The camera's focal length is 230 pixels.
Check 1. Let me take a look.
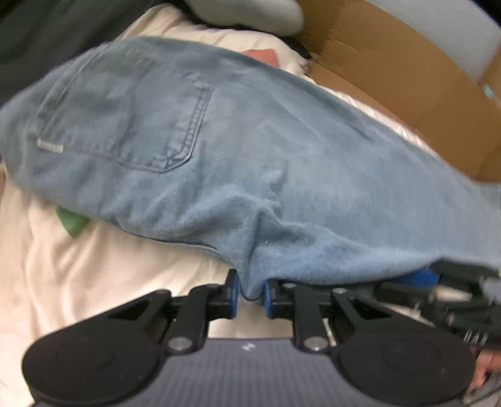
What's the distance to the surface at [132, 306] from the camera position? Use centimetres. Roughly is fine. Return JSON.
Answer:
{"result_cm": 8}
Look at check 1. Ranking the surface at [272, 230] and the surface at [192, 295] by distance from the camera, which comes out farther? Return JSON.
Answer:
{"result": "surface at [272, 230]"}
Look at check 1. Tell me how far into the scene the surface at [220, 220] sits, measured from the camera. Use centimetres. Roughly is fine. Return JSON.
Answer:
{"result_cm": 12}
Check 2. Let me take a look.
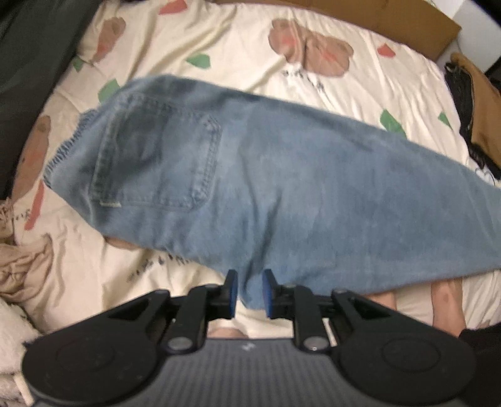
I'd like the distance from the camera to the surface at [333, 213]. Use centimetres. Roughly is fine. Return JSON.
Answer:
{"result_cm": 20}
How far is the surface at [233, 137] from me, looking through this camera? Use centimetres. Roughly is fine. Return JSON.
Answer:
{"result_cm": 22}
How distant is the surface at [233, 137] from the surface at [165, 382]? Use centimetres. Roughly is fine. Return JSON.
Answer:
{"result_cm": 22}
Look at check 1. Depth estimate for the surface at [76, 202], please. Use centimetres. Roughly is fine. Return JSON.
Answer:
{"result_cm": 12}
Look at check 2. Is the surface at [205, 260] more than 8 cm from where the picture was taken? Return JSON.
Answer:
{"result": true}
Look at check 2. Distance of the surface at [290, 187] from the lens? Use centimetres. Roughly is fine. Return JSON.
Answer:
{"result_cm": 21}
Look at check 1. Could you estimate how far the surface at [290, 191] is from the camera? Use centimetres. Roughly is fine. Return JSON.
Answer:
{"result_cm": 13}
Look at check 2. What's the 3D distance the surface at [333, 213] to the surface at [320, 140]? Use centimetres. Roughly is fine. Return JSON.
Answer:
{"result_cm": 8}
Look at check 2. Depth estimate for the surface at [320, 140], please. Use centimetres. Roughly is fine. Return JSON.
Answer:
{"result_cm": 23}
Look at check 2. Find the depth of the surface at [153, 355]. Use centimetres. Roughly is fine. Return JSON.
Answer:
{"result_cm": 5}
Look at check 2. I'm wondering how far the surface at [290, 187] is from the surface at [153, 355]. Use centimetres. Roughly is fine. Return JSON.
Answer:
{"result_cm": 18}
